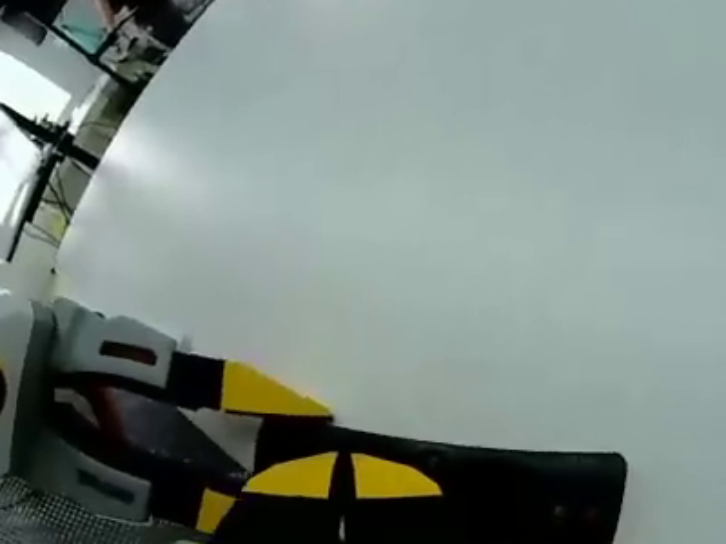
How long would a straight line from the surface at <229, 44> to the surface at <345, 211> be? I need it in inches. About 17.5 inches.
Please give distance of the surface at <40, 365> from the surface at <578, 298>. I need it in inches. About 8.5 inches.
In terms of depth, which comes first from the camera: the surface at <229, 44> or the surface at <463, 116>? The surface at <463, 116>.
